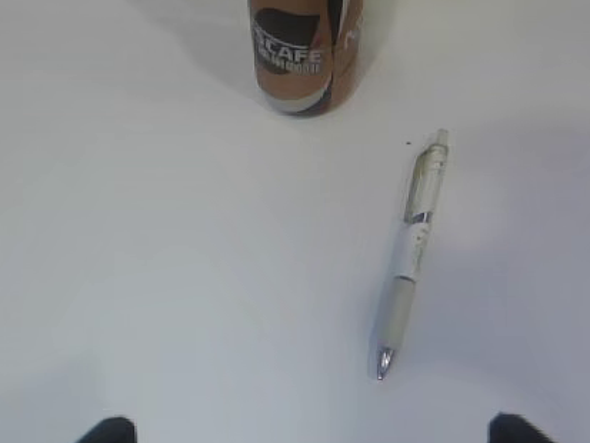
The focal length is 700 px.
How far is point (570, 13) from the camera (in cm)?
43.0
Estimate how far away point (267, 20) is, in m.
0.337
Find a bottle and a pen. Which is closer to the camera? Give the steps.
Bottle: pixel (305, 5), depth ≈ 32.2 cm
Pen: pixel (432, 160), depth ≈ 38.7 cm
Compare the depths: 32.2 < 38.7
Closer: bottle
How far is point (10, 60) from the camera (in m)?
0.418
